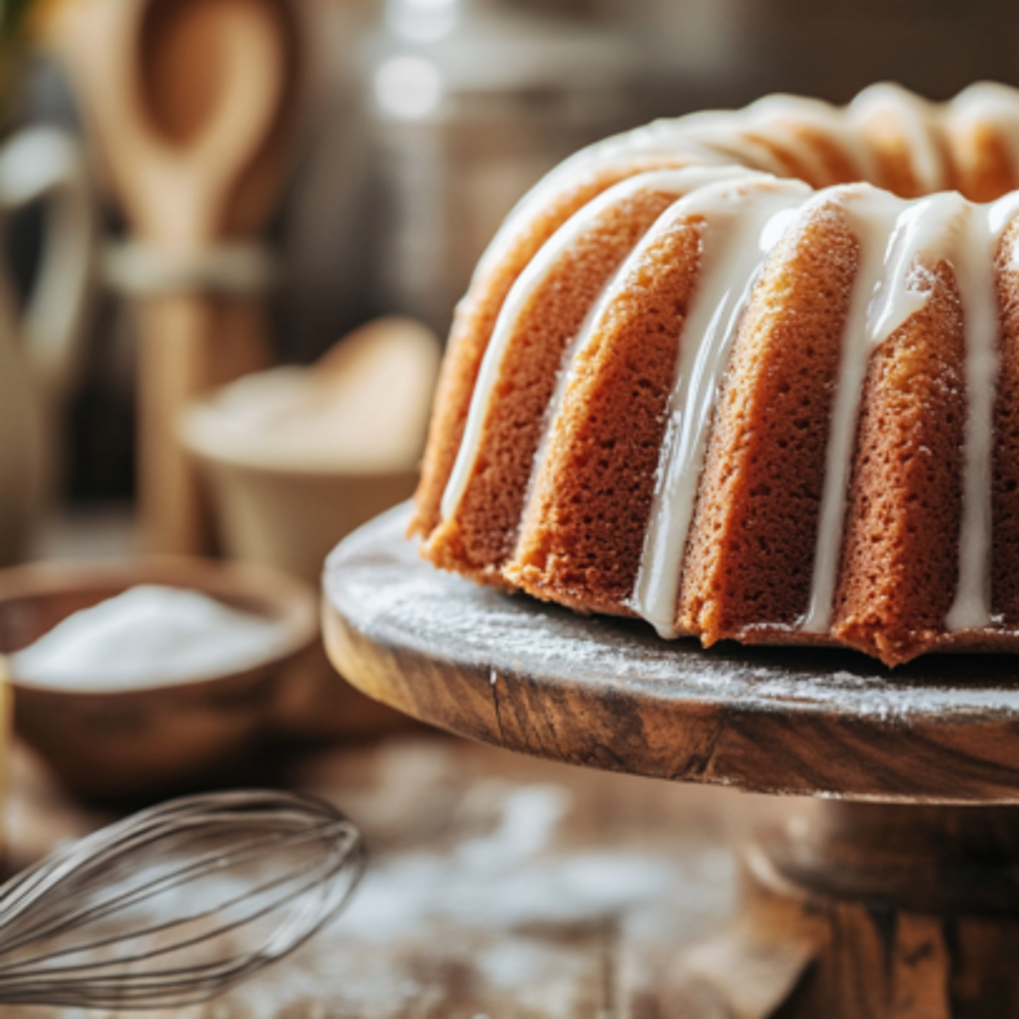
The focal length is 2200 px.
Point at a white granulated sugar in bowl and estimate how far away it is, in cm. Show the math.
Position in the image: (148, 642)
Edges: (13, 659), (281, 629)
Span in pixels = √((281 - 13)² + (659 - 629)²) = 270 px
True span ≈ 9.3 cm
Depth = focal length · true span / span in pixels = 2200 · 9.3 / 270 = 75.8 cm
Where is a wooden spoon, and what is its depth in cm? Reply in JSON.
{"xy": [186, 179], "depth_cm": 97.8}
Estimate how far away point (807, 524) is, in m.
0.542
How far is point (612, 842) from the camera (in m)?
0.730
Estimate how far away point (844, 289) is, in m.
0.547
